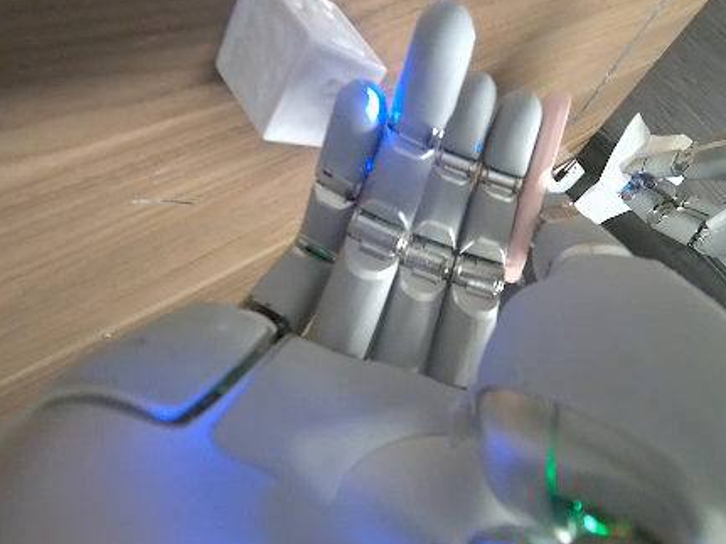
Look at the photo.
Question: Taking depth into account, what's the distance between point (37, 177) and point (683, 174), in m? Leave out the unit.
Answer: 0.445

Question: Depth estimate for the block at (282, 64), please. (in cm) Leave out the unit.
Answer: 17.8

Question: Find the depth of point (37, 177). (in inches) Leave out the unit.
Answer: 8.5

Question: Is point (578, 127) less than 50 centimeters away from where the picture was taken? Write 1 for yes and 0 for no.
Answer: 0

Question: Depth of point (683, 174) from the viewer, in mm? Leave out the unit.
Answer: 287

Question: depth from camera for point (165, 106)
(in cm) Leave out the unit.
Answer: 22.1

